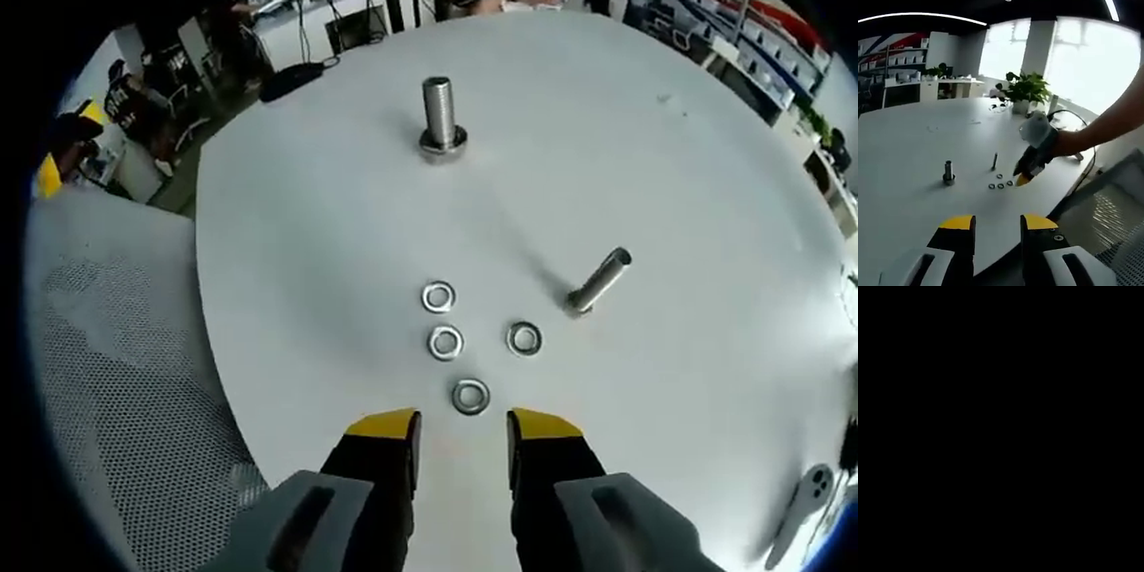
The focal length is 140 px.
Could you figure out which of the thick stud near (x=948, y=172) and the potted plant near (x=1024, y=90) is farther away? the potted plant
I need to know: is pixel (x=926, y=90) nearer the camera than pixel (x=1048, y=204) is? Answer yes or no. no
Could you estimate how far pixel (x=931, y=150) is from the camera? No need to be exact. 0.47m
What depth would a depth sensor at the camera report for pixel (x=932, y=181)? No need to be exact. 0.35m
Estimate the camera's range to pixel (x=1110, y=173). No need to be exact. 0.27m
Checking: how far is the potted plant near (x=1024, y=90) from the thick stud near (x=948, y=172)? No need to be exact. 0.86m
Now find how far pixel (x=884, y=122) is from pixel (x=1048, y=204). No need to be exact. 0.90m
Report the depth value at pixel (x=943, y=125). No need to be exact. 0.67m
